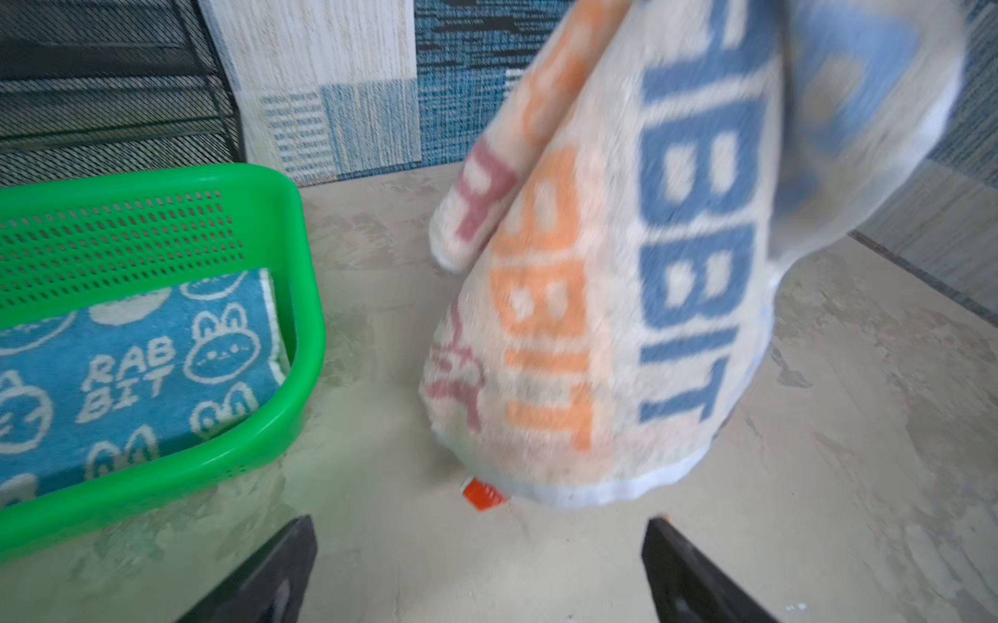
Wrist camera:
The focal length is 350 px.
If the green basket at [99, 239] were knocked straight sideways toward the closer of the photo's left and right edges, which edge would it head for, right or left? left
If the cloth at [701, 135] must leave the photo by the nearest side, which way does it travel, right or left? right
